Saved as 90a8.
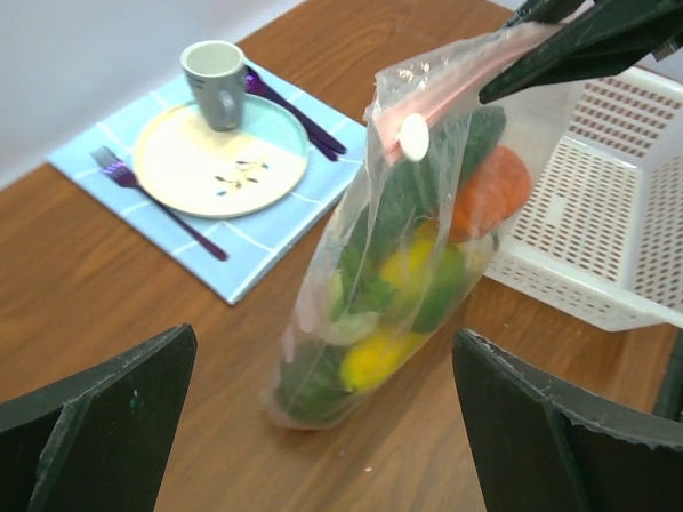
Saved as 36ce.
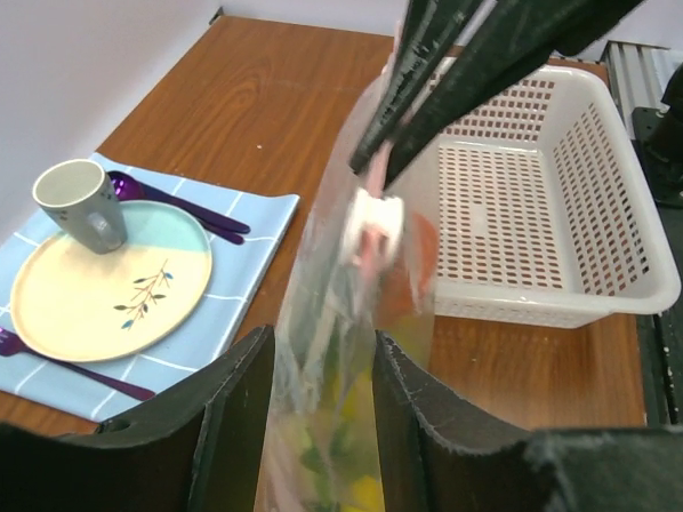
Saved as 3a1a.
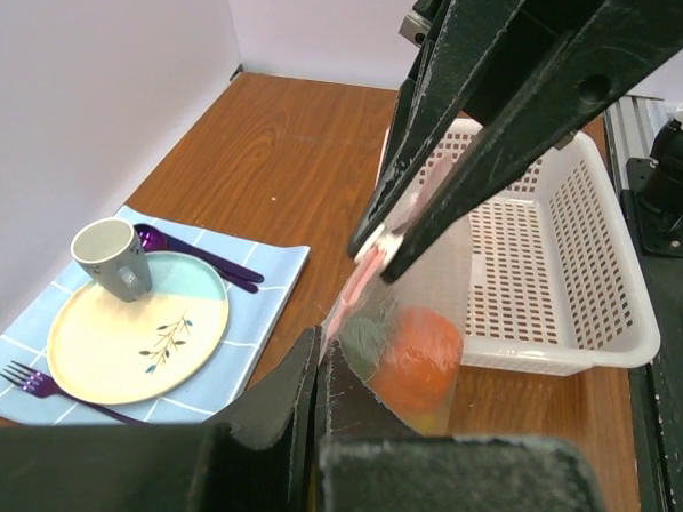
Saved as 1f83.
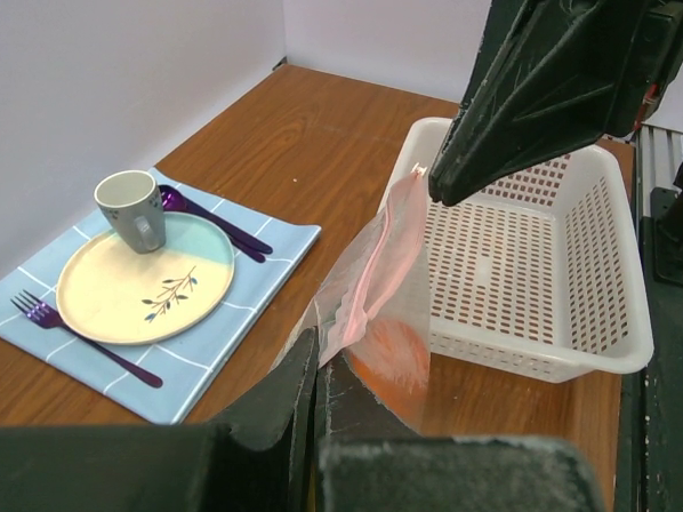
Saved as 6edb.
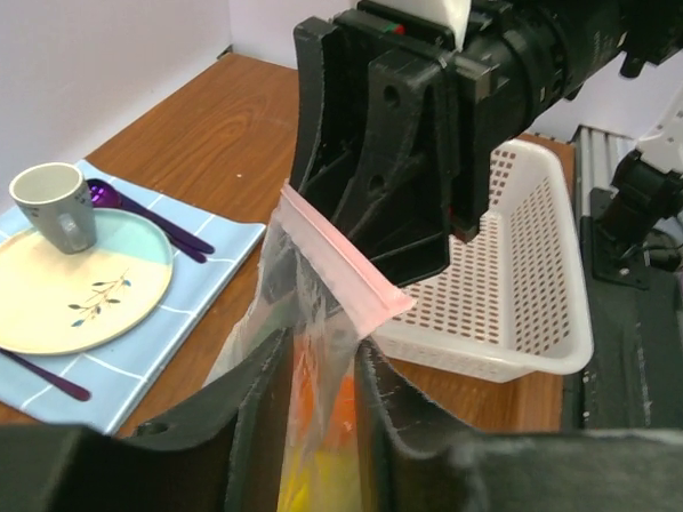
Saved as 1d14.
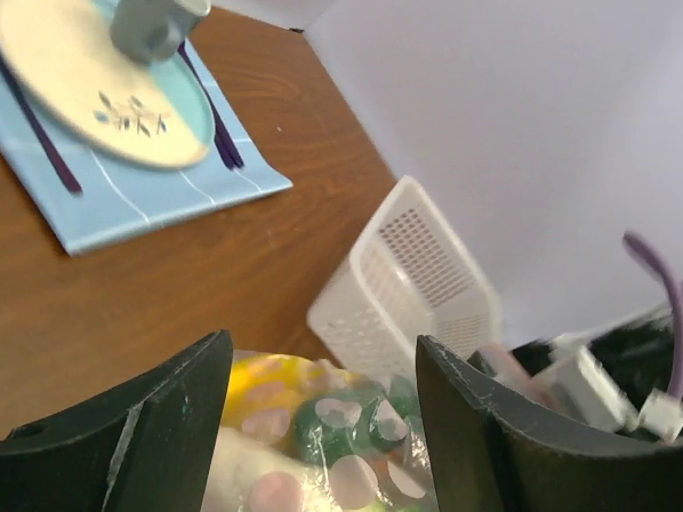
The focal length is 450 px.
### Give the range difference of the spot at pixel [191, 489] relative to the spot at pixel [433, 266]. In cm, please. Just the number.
-61.4

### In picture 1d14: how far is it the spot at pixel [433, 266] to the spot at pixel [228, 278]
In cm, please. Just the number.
39.0

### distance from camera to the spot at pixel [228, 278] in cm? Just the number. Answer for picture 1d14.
42.8

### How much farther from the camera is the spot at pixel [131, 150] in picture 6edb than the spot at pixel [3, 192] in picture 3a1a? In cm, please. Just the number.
16.4

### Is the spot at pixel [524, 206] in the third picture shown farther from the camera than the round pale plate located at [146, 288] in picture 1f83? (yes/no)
yes

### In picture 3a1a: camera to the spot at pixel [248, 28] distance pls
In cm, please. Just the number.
92.7

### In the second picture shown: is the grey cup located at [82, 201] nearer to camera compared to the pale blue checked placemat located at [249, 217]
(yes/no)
yes

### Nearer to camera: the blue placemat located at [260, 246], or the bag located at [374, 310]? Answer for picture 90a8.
bag

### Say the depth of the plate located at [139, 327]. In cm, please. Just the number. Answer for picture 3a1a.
52.2

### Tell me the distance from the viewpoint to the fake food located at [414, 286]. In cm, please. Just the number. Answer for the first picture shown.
25.9

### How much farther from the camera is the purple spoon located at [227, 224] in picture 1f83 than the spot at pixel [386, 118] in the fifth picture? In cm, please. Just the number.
46.4

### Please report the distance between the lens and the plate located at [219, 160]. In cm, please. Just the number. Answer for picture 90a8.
54.4

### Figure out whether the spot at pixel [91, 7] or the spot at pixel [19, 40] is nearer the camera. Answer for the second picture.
spot at pixel [19, 40]

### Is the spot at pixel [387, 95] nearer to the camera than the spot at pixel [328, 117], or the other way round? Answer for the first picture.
spot at pixel [387, 95]

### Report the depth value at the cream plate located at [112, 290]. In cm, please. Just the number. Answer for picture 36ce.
47.1

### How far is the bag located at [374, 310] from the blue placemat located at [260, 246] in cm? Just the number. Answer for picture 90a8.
25.5

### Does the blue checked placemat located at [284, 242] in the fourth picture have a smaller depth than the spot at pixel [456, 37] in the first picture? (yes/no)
yes

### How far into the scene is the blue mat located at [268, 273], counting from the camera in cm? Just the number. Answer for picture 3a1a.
57.2

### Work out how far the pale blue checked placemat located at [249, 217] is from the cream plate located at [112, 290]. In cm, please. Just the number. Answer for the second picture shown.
17.0

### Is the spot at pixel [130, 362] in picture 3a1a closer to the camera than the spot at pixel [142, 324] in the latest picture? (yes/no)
no

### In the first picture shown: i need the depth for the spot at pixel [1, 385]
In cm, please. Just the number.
39.2

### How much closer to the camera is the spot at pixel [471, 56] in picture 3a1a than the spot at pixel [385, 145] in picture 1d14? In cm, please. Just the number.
90.2

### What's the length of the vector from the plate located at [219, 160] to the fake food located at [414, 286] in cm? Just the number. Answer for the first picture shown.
36.7

